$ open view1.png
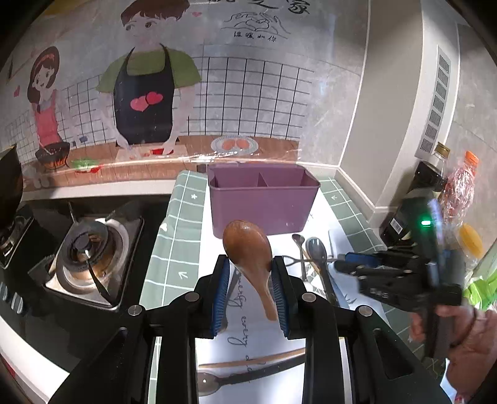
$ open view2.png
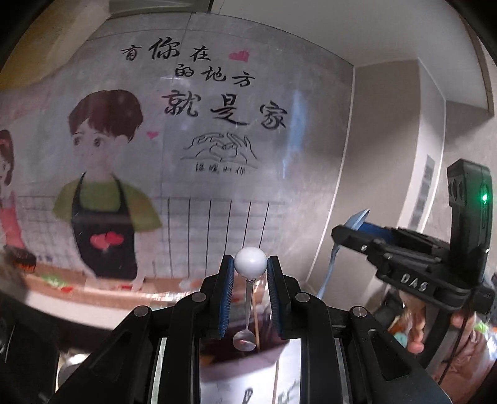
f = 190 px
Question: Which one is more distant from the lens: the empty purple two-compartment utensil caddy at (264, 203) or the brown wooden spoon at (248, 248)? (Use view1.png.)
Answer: The empty purple two-compartment utensil caddy

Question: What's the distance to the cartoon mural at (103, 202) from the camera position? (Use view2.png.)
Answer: 28.9 cm

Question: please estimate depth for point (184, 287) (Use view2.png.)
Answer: 41.8 cm

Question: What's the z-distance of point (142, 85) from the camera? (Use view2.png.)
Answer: 23.8 cm

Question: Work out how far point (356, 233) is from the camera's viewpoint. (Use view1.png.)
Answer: 36.9 cm

